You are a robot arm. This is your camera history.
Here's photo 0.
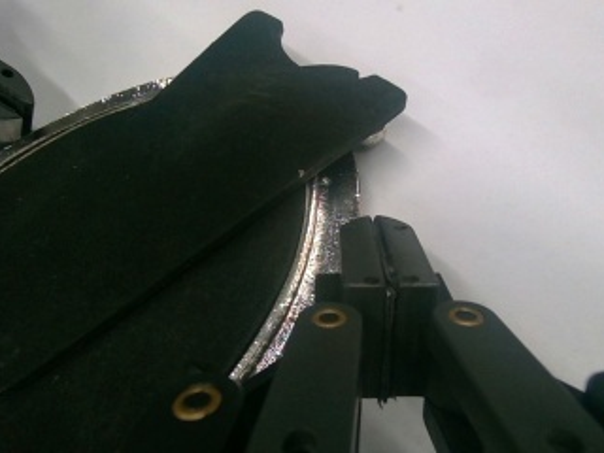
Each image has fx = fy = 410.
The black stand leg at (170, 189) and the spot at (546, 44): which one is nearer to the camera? the black stand leg at (170, 189)
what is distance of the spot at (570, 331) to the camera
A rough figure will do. around 10 cm
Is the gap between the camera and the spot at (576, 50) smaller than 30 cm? yes
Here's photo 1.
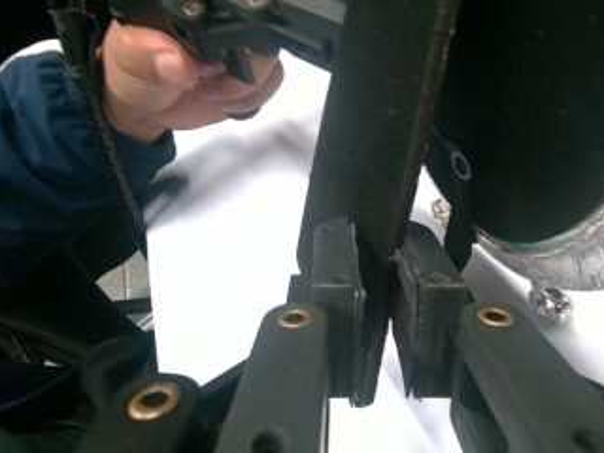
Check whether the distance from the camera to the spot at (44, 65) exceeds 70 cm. no
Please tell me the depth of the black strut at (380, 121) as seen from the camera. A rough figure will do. around 9 cm
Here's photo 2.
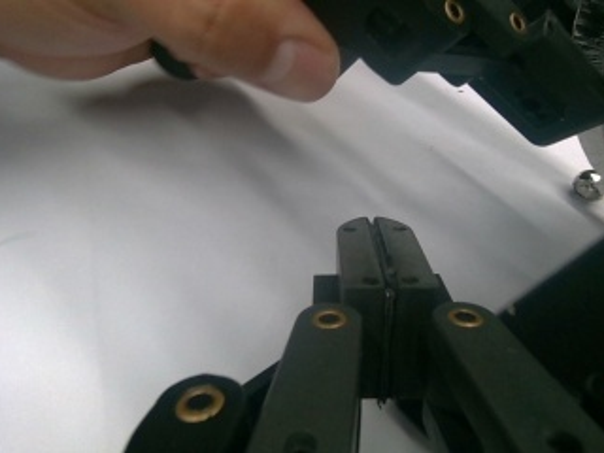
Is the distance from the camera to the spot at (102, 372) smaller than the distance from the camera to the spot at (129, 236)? yes
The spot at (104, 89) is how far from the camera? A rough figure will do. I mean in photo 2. around 17 cm
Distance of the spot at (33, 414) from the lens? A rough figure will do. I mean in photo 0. around 8 cm
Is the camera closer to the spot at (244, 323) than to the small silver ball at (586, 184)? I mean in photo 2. yes
